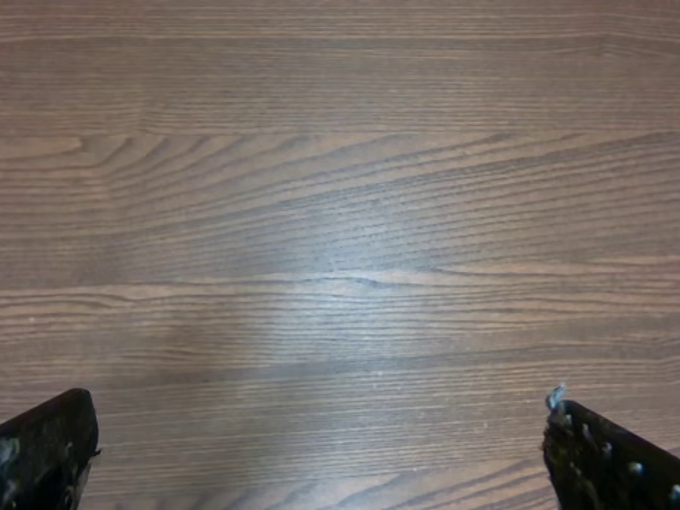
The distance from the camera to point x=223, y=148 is 38.7 cm.
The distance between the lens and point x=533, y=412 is 39.0 cm.
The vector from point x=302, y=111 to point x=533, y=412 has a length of 32.5 cm.
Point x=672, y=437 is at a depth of 40.4 cm.
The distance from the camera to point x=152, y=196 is 37.2 cm.
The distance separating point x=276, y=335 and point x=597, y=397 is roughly 28.1 cm.
